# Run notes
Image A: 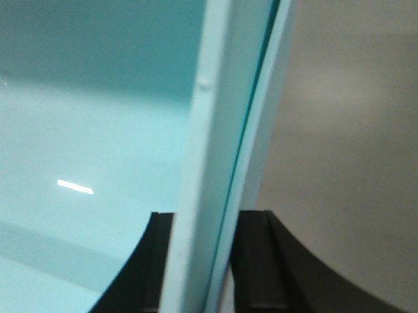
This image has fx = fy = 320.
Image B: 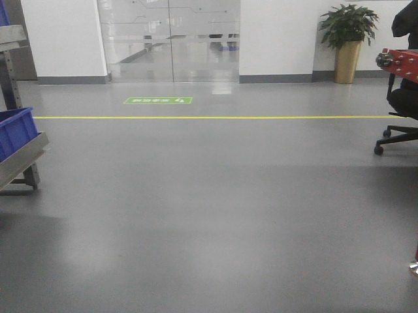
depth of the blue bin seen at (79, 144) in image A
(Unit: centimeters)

21.3 cm

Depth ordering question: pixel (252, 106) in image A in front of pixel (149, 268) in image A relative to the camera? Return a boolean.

false

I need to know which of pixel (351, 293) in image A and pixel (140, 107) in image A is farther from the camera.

pixel (140, 107) in image A

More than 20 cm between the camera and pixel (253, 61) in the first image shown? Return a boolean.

false

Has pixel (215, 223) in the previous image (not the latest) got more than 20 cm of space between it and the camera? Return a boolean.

false

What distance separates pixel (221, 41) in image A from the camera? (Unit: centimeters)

6.5 cm

